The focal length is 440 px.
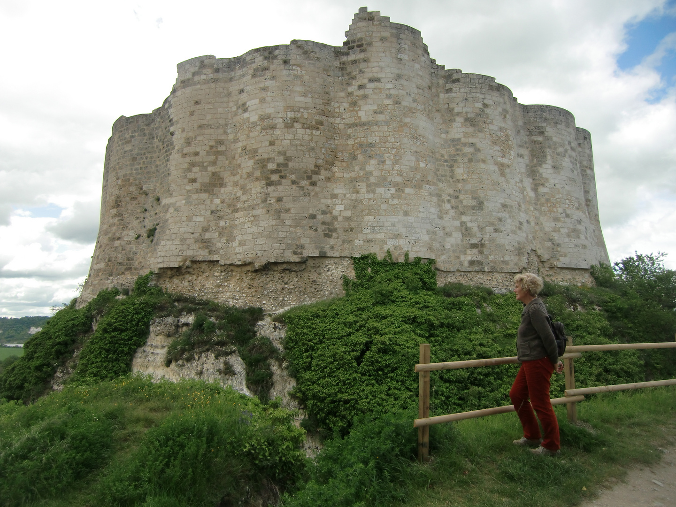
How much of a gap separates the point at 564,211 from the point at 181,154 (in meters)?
14.0

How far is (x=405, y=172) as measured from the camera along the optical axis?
13.4 metres

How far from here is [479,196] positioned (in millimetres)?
14336

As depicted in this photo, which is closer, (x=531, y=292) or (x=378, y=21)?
(x=531, y=292)

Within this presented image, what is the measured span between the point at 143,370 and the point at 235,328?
2914 mm

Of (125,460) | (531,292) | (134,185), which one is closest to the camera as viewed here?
(531,292)

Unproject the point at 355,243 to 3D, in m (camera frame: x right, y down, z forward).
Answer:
(0.52, -0.30, 12.96)

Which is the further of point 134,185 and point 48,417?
point 134,185

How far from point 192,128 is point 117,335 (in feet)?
23.0

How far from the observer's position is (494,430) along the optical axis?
18.4 ft

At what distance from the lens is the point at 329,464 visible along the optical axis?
559 centimetres

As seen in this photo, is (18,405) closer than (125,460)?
No

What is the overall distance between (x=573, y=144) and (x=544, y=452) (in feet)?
51.3

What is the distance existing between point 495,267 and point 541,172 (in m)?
5.17

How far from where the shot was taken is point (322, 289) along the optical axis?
12500 mm

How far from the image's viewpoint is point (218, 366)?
10641 mm

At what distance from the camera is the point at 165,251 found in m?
14.0

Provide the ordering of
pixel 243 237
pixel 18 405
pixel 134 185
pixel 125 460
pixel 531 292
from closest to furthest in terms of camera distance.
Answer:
pixel 531 292 → pixel 125 460 → pixel 18 405 → pixel 243 237 → pixel 134 185

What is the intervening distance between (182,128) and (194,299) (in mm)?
5929

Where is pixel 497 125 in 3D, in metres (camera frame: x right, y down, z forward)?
(5.51, -4.44, 15.05)

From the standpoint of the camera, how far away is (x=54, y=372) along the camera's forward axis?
1276cm

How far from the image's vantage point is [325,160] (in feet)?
44.1

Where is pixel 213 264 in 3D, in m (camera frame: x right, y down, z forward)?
(-3.86, 0.34, 13.55)
